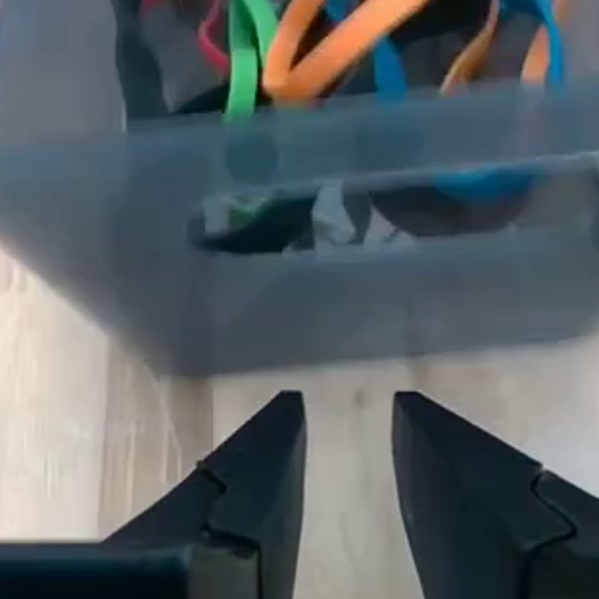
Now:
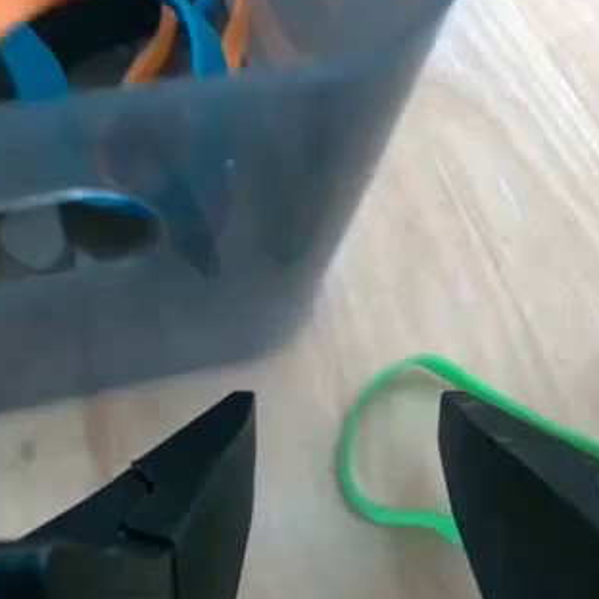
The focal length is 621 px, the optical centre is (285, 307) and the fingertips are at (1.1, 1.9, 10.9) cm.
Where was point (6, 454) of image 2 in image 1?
[341, 400]
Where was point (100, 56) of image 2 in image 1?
[411, 47]
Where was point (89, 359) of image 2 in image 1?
[419, 326]
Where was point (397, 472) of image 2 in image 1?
out of view
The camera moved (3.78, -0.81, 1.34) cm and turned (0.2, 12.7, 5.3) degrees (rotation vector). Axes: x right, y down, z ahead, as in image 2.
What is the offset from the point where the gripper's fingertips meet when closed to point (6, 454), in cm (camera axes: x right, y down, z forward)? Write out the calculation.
In image 1: (341, 400)
Lens distortion: small
Without the rotation = (341, 400) rotated by (-0.2, -12.7, -5.3) degrees = (211, 403)
Parallax in x = 211 - 6 = 205 px
Pixels from centre = 211 - 285 = -74 px
Depth = (focal length * move right - pixels from centre * move ahead) / parallax = (621 * 3.78 - (-74) * 1.34) / 205 = (2347.38 - (-99.16)) / 205 = 2446.54 / 205 = 11.9 cm
Right of the camera = (x - centre x) * depth / focal length = (6 - 285) * 11.9 / 621 = -5.3 cm
Down from the camera = (y - centre y) * depth / focal length = (454 - 307) * 11.9 / 621 = 2.8 cm
From the fingertips = (right, down, depth) - fingertips = (-5.3, 2.8, 11.9) - (1.1, 1.9, 10.9) = (-6.4, 0.9, 1.0) cm
Between the fingers? no
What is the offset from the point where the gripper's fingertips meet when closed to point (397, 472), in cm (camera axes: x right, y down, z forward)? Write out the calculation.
In image 1: out of view, so can't triangulate
Depth ~ 12.0 cm
Right of the camera = (x - centre x) * depth / focal length = (397 - 285) * 12.0 / 621 = 2.2 cm
Down from the camera = (y - centre y) * depth / focal length = (472 - 307) * 12.0 / 621 = 3.2 cm
From the fingertips = (right, down, depth) - fingertips = (2.2, 3.2, 12.0) - (1.1, 1.9, 10.9) = (1.1, 1.3, 1.1) cm
Between the fingers? maybe
